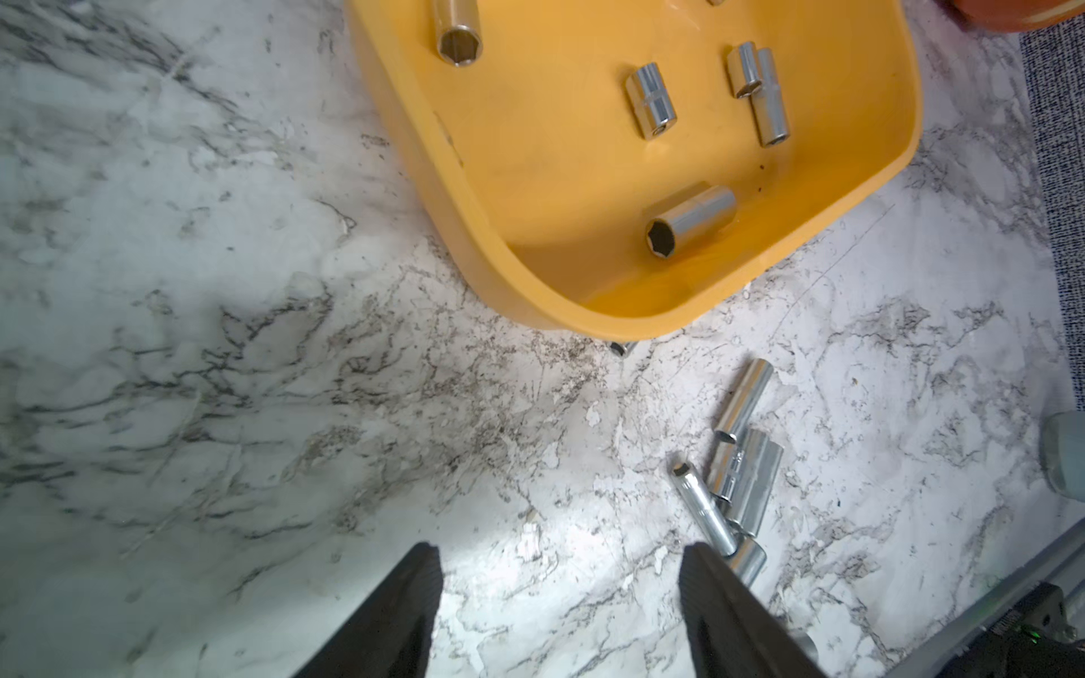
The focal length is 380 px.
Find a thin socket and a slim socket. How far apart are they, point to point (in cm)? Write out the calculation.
Thin socket: at (706, 213), depth ≈ 17.4 cm
Slim socket: at (766, 100), depth ≈ 21.0 cm
Difference in the image plane ≈ 8.5 cm
Depth difference = 21.0 - 17.4 = 3.6 cm
Distance = √(difference in the image plane² + depth difference²) = √(8.5² + 3.6²) = 9.2 cm
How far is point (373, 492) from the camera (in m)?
0.13
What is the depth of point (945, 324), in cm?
30.0
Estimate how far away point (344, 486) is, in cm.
12.4
